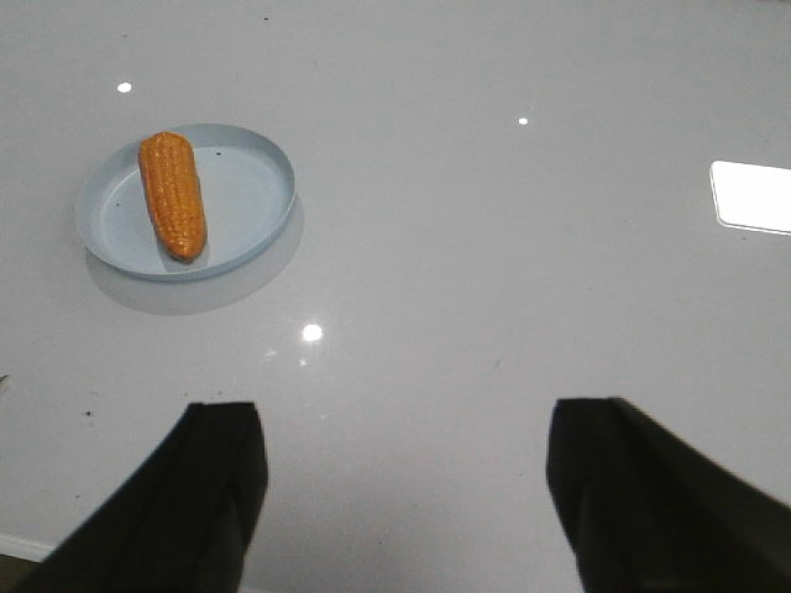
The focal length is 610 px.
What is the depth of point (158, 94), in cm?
63.9
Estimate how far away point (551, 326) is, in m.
0.460
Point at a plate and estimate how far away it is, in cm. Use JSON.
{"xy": [245, 173], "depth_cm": 56.3}
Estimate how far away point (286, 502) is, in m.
0.383
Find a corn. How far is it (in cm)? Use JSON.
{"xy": [171, 184], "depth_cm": 49.7}
